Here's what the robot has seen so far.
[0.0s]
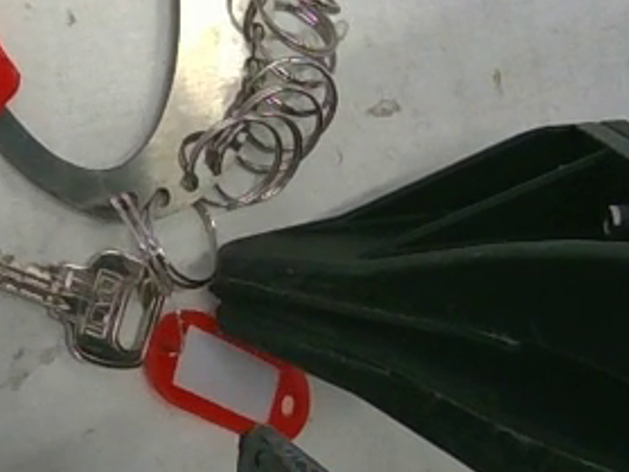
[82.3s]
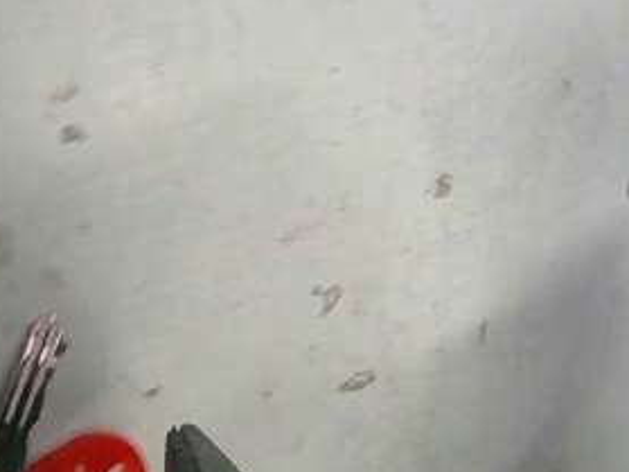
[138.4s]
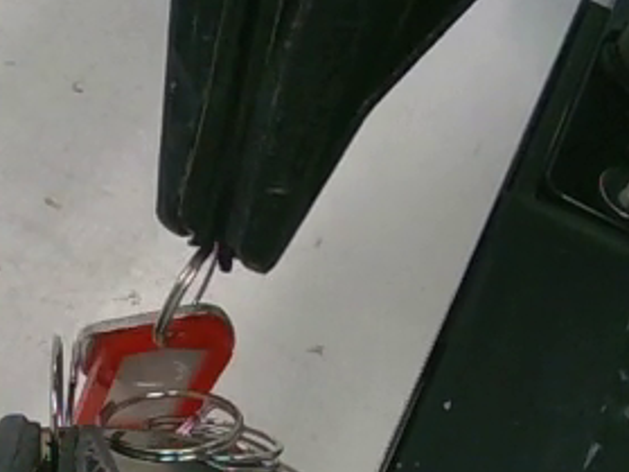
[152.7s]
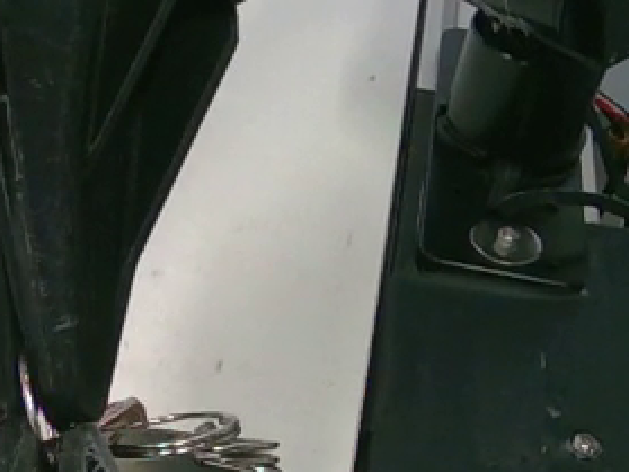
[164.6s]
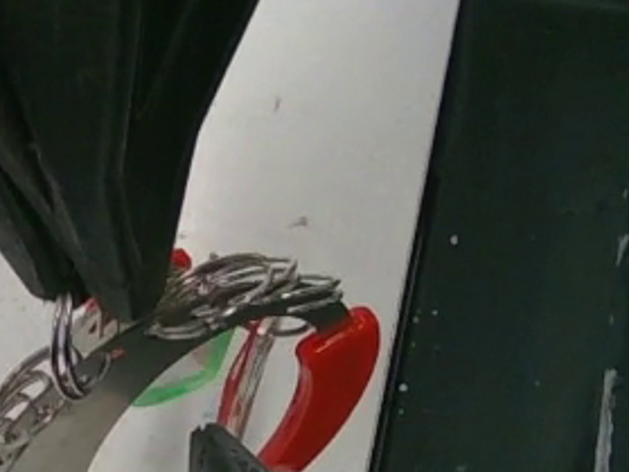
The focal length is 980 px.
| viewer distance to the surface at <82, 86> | 0.095 meters |
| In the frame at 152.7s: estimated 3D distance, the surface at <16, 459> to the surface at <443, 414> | 0.288 meters |
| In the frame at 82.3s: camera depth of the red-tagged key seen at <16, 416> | 0.150 meters |
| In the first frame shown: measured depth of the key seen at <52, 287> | 0.201 meters |
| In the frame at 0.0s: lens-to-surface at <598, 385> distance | 0.177 meters |
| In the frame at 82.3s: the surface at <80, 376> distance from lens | 0.159 meters |
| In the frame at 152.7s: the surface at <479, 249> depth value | 0.451 meters |
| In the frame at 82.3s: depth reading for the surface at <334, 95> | 0.188 meters |
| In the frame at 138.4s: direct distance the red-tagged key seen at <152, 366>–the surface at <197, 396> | 0.010 meters |
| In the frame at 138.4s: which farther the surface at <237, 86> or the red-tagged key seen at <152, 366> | The red-tagged key seen at <152, 366> |
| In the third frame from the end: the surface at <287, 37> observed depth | 0.118 meters |
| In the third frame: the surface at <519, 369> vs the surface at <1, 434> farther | The surface at <519, 369> |
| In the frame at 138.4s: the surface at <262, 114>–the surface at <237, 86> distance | 0.005 meters |
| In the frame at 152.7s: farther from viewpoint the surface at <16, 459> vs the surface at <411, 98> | The surface at <411, 98> |
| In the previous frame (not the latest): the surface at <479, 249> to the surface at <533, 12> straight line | 0.099 meters |
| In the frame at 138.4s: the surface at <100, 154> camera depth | 0.392 meters |
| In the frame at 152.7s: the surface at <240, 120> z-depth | 0.512 meters |
